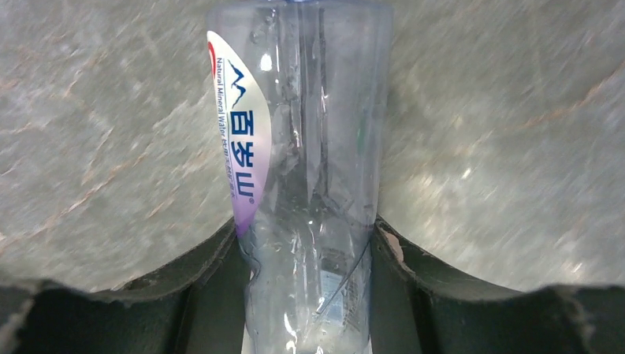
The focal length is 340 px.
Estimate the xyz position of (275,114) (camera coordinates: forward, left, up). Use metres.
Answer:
(0.101, 0.011, 0.018)

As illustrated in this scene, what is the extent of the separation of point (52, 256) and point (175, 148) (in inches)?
4.02

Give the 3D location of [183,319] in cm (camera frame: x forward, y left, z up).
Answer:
(6.3, 2.4, -2.6)

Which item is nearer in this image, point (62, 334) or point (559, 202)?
point (62, 334)

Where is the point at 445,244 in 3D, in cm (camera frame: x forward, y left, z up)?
(16.1, -6.3, -3.2)

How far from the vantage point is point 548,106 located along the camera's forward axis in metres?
0.136

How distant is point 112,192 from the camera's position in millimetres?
167

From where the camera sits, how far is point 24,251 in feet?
0.607

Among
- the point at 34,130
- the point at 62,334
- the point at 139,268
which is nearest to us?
the point at 62,334

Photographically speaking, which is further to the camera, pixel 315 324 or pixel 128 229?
pixel 128 229

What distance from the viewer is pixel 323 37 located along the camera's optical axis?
0.096 metres

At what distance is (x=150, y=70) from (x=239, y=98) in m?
0.069

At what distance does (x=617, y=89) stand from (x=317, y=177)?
12.4cm

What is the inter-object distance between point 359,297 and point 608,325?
9.7cm

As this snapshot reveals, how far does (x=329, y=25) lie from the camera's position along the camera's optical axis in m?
0.095

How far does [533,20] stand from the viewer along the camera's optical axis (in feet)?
0.413

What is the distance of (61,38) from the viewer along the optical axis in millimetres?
143

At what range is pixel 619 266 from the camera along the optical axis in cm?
15.7

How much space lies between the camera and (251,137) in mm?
103

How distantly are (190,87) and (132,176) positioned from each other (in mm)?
54

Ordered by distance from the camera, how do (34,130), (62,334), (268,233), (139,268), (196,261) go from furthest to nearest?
1. (139,268)
2. (34,130)
3. (268,233)
4. (196,261)
5. (62,334)

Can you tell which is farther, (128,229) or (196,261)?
(128,229)

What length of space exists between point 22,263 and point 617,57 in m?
0.299
